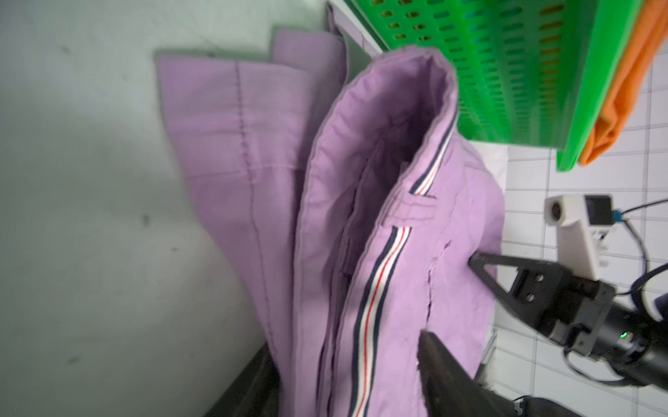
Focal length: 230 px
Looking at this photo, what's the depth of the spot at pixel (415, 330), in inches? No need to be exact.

~6 inches

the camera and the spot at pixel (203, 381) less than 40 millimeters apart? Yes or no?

No

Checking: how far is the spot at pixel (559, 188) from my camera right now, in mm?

~604 millimeters

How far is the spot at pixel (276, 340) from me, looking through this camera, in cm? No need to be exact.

~8 centimeters

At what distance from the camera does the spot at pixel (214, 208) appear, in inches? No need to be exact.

~3 inches

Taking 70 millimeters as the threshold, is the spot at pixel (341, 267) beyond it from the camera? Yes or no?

Yes

